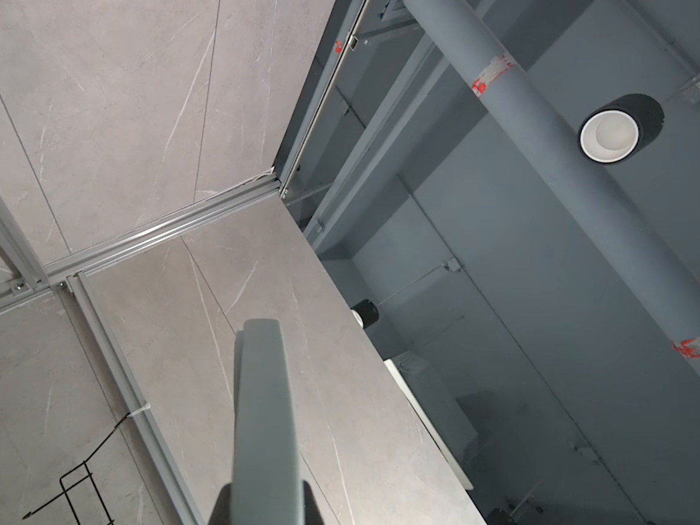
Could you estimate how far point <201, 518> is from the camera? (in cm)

Estimated at 59.1 cm.

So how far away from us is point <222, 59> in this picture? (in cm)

It's roughly 52.8 cm from the lens.

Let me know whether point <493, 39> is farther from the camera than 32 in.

Yep

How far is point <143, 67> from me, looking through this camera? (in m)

Estimated at 0.452 m.

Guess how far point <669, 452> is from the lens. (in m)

About 2.747 m.

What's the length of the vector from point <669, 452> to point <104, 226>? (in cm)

Around 327.2 cm, point to point.

